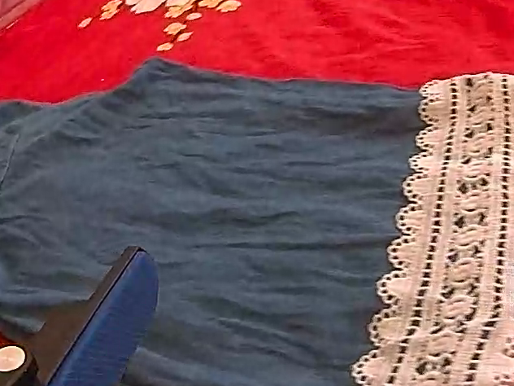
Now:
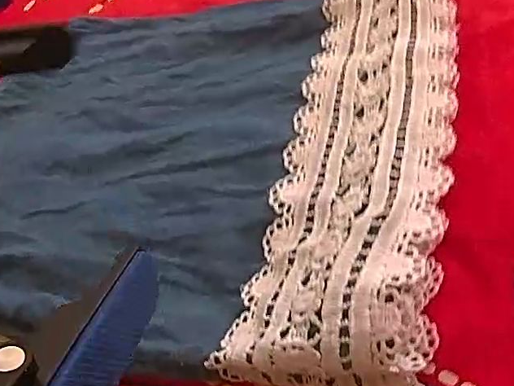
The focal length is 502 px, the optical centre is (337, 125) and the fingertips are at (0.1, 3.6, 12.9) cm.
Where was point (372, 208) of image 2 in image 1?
[481, 314]
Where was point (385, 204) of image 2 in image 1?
[493, 312]
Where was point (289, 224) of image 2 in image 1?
[397, 315]
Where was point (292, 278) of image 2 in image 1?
[406, 366]
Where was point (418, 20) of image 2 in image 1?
[511, 140]
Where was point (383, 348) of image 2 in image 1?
out of view
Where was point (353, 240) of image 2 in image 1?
[468, 341]
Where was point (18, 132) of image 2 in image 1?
[89, 168]
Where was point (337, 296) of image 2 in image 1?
out of view
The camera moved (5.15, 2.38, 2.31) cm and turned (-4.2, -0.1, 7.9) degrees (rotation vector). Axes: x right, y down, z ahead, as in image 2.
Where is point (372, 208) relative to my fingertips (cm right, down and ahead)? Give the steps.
In image 1: (481, 314)
Lens distortion: too large to triangulate
Estimated depth ≈ 15.4 cm
Right of the camera = (x − centre x) × depth / focal length = (372 − 337) × 15.4 / 502 = 1.1 cm
Down from the camera = (y − centre y) × depth / focal length = (208 − 125) × 15.4 / 502 = 2.5 cm
From the fingertips = (right, down, depth) − fingertips = (1.1, 2.5, 15.4) − (0.1, 3.6, 12.9) = (1.0, -1.1, 2.5) cm
Between the fingers? no
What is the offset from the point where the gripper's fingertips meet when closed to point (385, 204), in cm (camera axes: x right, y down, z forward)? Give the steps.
In image 1: (493, 312)
Lens distortion: too large to triangulate
Estimated depth ≈ 15.3 cm
Right of the camera = (x − centre x) × depth / focal length = (385 − 337) × 15.3 / 502 = 1.5 cm
Down from the camera = (y − centre y) × depth / focal length = (204 − 125) × 15.3 / 502 = 2.4 cm
From the fingertips = (right, down, depth) − fingertips = (1.5, 2.4, 15.3) − (0.1, 3.6, 12.9) = (1.4, -1.2, 2.4) cm
Between the fingers? no
